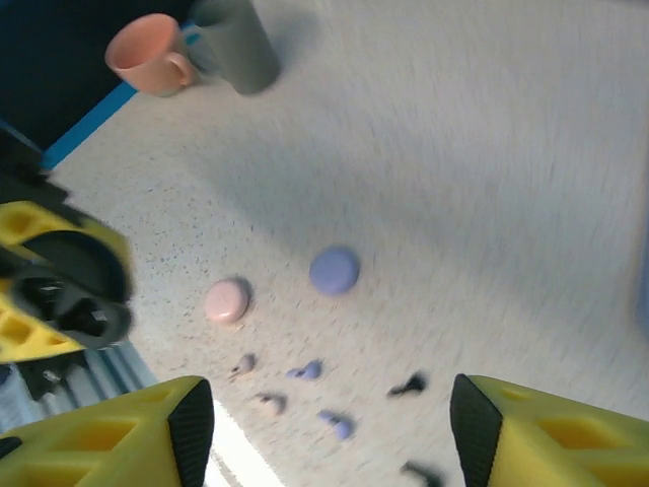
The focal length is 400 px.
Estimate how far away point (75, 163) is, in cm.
63.1
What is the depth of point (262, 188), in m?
0.499
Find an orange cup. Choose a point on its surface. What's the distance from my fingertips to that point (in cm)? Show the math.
Where the fingertips would meet: pixel (331, 395), depth: about 9.3 cm
Orange cup: pixel (158, 55), depth: about 55.7 cm
Ahead = object depth - fingertip depth = 55.7 - 9.3 = 46.4 cm
Right of the fingertips: about -23.8 cm
Down from the fingertips: about -30.7 cm
Straight-line distance = sqrt(ahead^2 + right^2 + down^2) = sqrt(46.4^2 + (-23.8)^2 + (-30.7)^2) = 60.5 cm
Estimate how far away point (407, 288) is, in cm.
39.2
